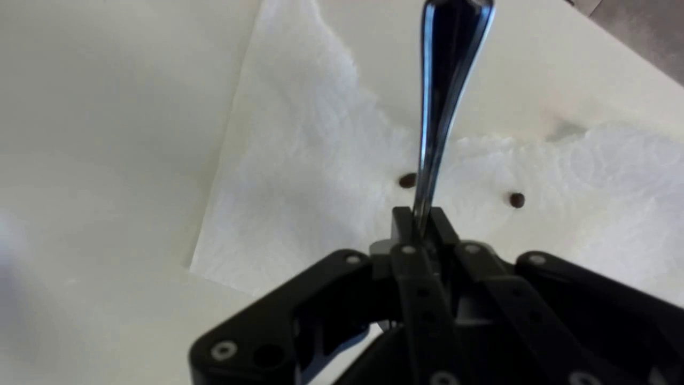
Let me know the depth of the spot at pixel (297, 157). [millimeters]

The camera is 220 mm from the spot at pixel (297, 157).

Where in the image do you see the spoon handle, and how far from the camera (in millimeters)?

(449, 64), 128 mm

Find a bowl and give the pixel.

I don't see a bowl.

From where this photo was taken, how far away is the spot at pixel (283, 68)? [millimeters]

About 206 mm.

